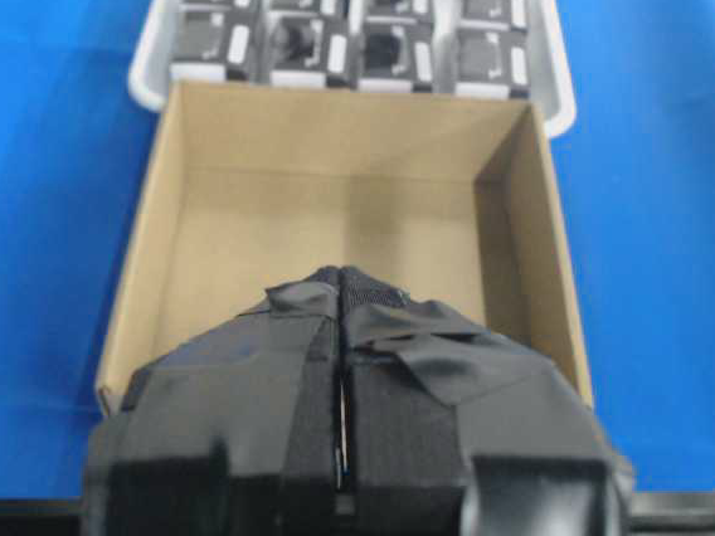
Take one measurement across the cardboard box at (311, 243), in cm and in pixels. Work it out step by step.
Real size ≈ 20.8 cm
Opposite edges: (128, 247), (564, 238)
Size in the image = √((564 − 128)² + (247 − 238)²) = 436 px
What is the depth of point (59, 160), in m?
0.492
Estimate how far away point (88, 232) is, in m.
0.456
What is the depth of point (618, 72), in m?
0.592
